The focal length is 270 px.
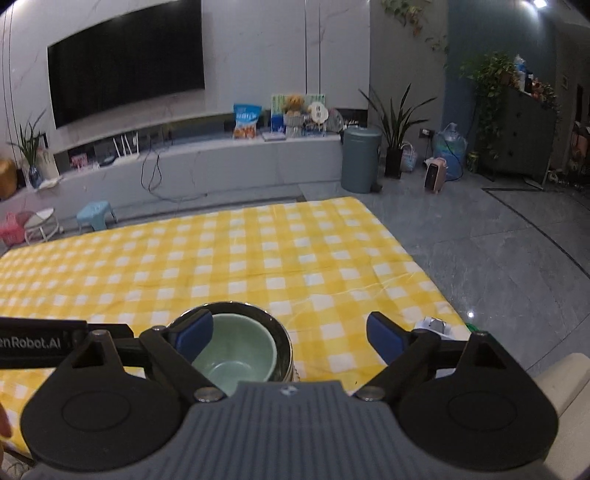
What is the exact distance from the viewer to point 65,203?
150.4 centimetres

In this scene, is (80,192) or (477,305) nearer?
(477,305)

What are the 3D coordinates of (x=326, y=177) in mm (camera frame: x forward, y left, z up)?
(1842, -247, 487)

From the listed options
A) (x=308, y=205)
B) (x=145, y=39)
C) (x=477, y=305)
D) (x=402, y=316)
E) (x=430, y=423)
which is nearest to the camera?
(x=430, y=423)

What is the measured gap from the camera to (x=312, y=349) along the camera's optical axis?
0.35 m

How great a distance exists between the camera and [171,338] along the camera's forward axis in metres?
0.09

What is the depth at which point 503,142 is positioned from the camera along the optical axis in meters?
1.84

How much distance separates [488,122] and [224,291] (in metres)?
2.64

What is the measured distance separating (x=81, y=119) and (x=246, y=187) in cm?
136.0

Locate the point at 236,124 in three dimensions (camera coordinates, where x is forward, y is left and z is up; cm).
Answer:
(173.4, 36.7, 84.6)

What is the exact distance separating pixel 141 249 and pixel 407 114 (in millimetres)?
1912

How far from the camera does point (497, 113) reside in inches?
68.33

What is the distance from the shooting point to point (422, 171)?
6.851 ft

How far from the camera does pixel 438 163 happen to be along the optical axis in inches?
65.04

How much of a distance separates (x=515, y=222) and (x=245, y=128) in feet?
6.52

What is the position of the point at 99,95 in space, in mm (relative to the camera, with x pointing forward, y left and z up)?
(1332, 1303, 1047)

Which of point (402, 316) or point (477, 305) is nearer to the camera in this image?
point (402, 316)

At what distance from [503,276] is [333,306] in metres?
1.12

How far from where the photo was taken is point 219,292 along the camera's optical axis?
440 mm

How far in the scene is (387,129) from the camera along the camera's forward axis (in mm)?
1803

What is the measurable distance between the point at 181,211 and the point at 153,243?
1.08 m

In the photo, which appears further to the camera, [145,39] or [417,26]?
[417,26]

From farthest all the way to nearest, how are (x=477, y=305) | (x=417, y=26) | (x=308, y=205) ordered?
(x=417, y=26) > (x=477, y=305) > (x=308, y=205)
